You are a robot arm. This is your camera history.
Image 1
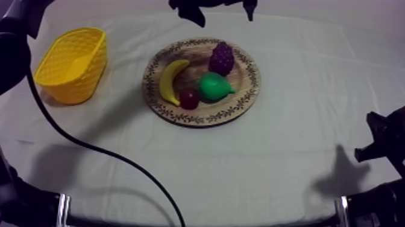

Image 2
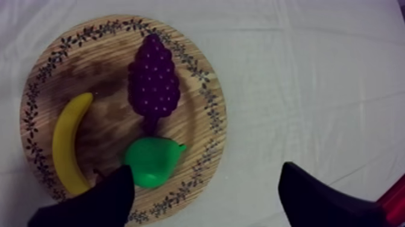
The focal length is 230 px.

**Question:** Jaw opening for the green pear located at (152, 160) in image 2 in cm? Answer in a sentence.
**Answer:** It measures about 7.2 cm.

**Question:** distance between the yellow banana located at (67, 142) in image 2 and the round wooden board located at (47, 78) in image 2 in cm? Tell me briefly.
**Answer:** Around 10.4 cm.

